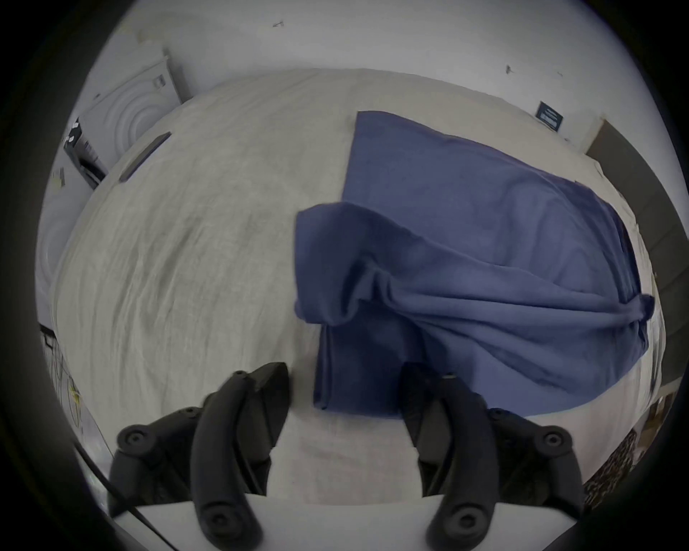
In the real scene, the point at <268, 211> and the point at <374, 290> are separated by 10.5 cm, point to point.
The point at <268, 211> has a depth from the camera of 15.1 cm.
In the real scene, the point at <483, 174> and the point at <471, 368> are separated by 19.2 cm, point to point.
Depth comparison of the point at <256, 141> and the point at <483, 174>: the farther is the point at <256, 141>.
